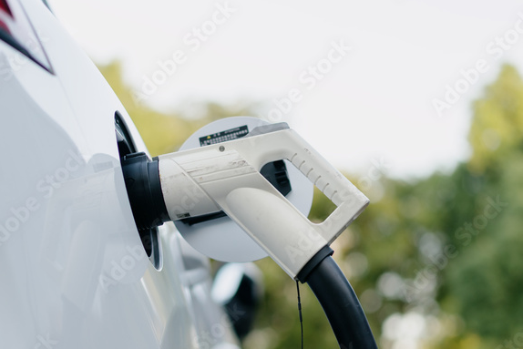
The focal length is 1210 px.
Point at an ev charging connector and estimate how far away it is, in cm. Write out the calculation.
Position in the image: (246, 192)
Edge pixels: (124, 170), (361, 210)
Size in the image = √((361 - 124)² + (210 - 170)²) = 240 px
True size ≈ 23.6 cm
Depth = focal length · true size / size in the image = 1210 · 23.6 / 240 = 119.0 cm
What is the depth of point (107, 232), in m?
1.12
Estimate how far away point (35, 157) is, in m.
1.07
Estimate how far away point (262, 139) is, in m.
1.20
